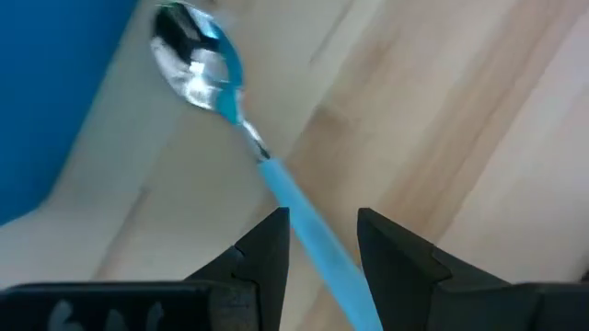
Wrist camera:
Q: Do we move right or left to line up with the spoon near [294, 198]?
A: Left.
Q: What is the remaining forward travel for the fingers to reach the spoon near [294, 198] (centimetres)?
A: The spoon near [294, 198] is 1.3 centimetres ahead.
